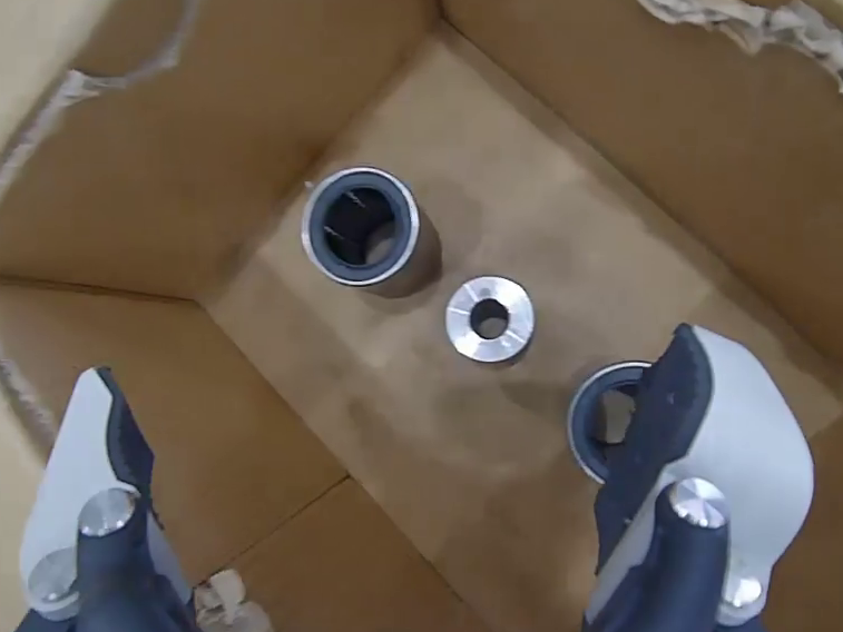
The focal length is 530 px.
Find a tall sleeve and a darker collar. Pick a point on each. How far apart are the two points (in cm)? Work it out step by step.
Tall sleeve: at (400, 266), depth ≈ 22.2 cm
Darker collar: at (577, 428), depth ≈ 20.8 cm
Offset across the image ≈ 9.7 cm
Depth offset = 22.2 − 20.8 = 1.4 cm
Total distance = √(offset across the image² + depth offset²) = √(9.7² + 1.4²) = 9.8 cm
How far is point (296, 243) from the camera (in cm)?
30.8
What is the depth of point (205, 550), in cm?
17.4
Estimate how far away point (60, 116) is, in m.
0.169
